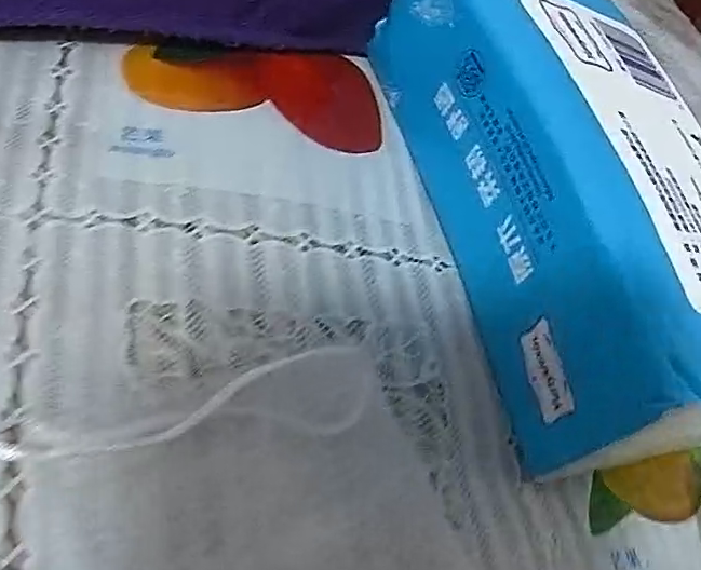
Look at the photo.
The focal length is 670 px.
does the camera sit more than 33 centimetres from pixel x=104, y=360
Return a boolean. false
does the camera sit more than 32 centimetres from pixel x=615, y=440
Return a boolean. false
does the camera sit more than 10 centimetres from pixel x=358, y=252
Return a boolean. true
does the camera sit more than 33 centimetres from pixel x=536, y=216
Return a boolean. false
